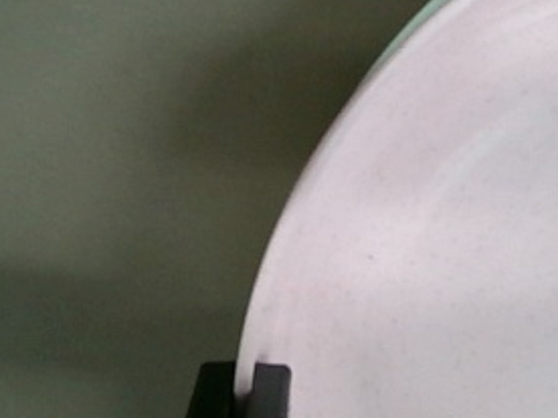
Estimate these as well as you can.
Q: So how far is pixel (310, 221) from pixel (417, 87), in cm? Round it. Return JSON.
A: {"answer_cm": 4}
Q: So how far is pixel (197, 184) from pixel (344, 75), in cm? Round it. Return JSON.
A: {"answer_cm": 5}
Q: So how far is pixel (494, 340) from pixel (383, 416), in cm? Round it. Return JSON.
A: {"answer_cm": 4}
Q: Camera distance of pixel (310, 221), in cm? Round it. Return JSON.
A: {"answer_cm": 18}
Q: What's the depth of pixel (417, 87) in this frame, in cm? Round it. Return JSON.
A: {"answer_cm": 18}
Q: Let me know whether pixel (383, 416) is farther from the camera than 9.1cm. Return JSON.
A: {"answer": true}
